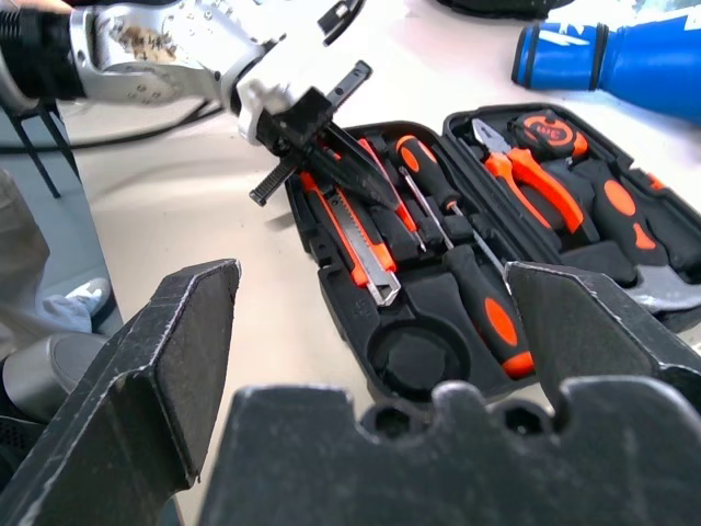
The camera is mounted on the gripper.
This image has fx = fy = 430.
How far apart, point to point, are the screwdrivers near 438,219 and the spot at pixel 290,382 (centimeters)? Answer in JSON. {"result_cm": 15.7}
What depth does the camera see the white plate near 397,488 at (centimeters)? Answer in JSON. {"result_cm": null}
